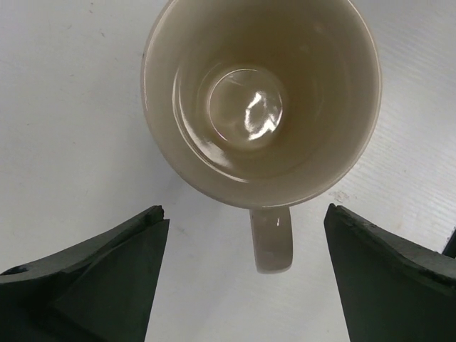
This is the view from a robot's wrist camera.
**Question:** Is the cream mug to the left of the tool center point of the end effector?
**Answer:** no

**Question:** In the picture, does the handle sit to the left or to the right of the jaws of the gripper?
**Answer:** right

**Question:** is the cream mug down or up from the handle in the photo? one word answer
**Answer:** up

